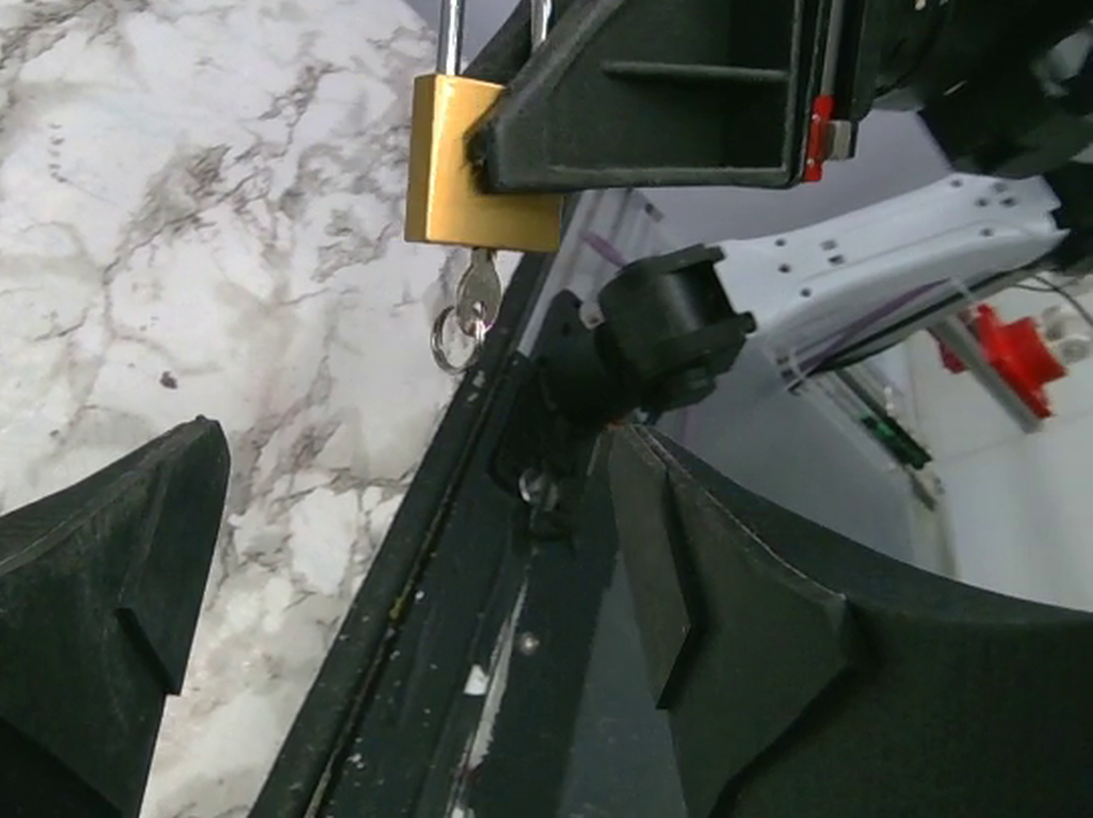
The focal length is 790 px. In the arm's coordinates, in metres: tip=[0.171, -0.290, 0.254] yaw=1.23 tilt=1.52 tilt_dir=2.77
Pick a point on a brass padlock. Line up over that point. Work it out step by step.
Brass padlock: pixel (451, 200)
Going straight down, the gripper lands at: (74, 690)
Offset right in the image ~ -0.012 m, ignoring height (the point only appears right of the landing spot because of the viewpoint)
Offset up in the image ~ 0.035 m
Image right, in the arm's axes = (cos(yaw), sin(yaw)) = (cos(1.23), sin(1.23)) = (0.334, 0.942)
Image up, in the arm's axes = (-sin(yaw), cos(yaw)) = (-0.942, 0.334)
Move = offset right * image right + offset up * image up = -0.012 * (0.334, 0.942) + 0.035 * (-0.942, 0.334) = (-0.037, 0.000) m
Target = tip + move = (0.171, -0.290) + (-0.037, 0.000) = (0.134, -0.290) m
Length of the move = sqrt((-0.037)**2 + 0.000**2) = 0.037 m
Lined up before moving (within 0.02 m)? 0.037 >= 0.02, so no
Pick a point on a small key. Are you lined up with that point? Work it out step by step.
Small key: pixel (481, 281)
Going straight down, the gripper lands at: (74, 690)
Offset right in the image ~ 0.005 m
Offset up in the image ~ 0.033 m
Image right, in the arm's axes = (cos(yaw), sin(yaw)) = (cos(1.23), sin(1.23)) = (0.334, 0.942)
Image up, in the arm's axes = (-sin(yaw), cos(yaw)) = (-0.942, 0.334)
Move = offset right * image right + offset up * image up = 0.005 * (0.334, 0.942) + 0.033 * (-0.942, 0.334) = (-0.029, 0.016) m
Target = tip + move = (0.171, -0.290) + (-0.029, 0.016) = (0.142, -0.274) m
Length of the move = sqrt((-0.029)**2 + 0.016**2) = 0.033 m
Lined up (within 0.02 m)? 0.033 >= 0.02, so no
